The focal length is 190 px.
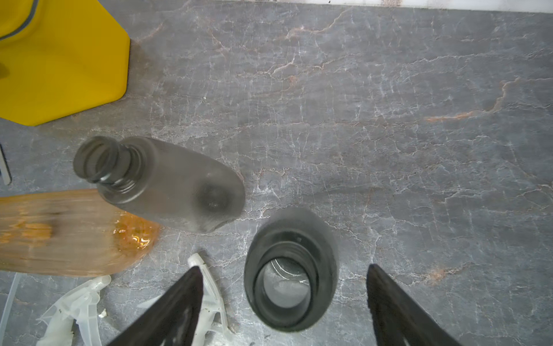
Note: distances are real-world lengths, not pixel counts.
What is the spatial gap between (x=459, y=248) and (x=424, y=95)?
17.3 cm

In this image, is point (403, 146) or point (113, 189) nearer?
point (113, 189)

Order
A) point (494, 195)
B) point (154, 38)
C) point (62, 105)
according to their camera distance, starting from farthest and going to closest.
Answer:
point (154, 38)
point (62, 105)
point (494, 195)

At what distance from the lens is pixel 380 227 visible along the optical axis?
22.0cm

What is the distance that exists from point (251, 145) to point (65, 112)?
34.1cm

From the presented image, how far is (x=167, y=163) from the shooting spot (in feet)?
0.46

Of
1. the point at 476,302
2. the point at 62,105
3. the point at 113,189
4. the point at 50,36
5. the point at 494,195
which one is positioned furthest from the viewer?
the point at 62,105

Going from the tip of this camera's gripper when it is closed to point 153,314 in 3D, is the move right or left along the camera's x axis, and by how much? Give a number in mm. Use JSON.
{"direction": "left", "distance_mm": 45}

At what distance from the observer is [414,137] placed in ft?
0.79

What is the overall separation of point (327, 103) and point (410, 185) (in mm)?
141

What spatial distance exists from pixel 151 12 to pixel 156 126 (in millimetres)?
249

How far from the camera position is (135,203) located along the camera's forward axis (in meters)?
0.13

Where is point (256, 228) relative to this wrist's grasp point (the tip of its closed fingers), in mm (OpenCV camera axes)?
(-31, 19, 147)

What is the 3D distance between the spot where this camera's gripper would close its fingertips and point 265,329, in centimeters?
16.3

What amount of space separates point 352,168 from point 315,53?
0.579ft

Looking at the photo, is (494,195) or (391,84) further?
(391,84)

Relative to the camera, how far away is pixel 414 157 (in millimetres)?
234

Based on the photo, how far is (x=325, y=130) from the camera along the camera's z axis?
0.860 feet

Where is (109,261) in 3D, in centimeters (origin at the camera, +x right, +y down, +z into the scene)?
(-22.6, 11.5, 25.8)

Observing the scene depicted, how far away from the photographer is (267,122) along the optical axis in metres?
0.28

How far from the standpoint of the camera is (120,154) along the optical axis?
121mm

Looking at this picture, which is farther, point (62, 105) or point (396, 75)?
point (62, 105)

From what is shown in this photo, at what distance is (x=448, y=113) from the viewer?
241mm

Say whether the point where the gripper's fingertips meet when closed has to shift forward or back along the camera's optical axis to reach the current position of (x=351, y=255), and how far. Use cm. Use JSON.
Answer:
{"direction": "forward", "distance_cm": 12.2}

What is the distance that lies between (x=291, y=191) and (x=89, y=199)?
0.30 meters

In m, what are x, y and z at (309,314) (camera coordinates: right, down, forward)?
(0.013, 0.061, 0.088)

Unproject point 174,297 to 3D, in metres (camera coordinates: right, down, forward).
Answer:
(-0.041, 0.047, 0.075)
